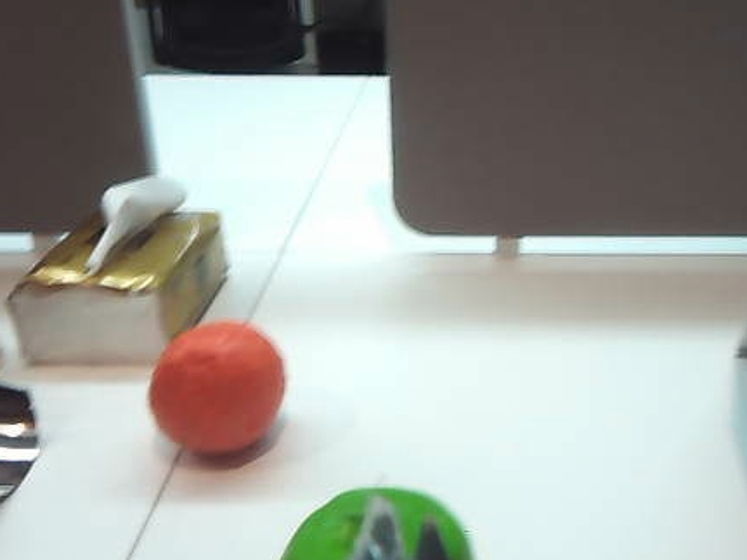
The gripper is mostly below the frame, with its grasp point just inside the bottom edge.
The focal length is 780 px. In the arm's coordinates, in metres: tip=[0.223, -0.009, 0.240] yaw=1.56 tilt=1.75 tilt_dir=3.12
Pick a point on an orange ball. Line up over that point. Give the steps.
Orange ball: at (219, 387)
Where the gripper would land: below the picture
Gap right in the picture ≈ -0.130 m
Gap up in the picture ≈ 0.287 m
Picture right, in the arm's axes = (cos(yaw), sin(yaw)) = (cos(1.56), sin(1.56)) = (0.011, 1.000)
Picture up, in the arm's axes = (-sin(yaw), cos(yaw)) = (-1.000, 0.011)
Move = gap right × picture right + gap up × picture up = -0.130 × (0.011, 1.000) + 0.287 × (-1.000, 0.011) = (-0.288, -0.127) m
Goal = tip + move = (0.223, -0.009) + (-0.288, -0.127) = (-0.065, -0.136) m
Length of the move = √((-0.288)² + (-0.127)²) = 0.315 m
Already lined up (within 0.02 m)? 0.315 ≥ 0.02, so no
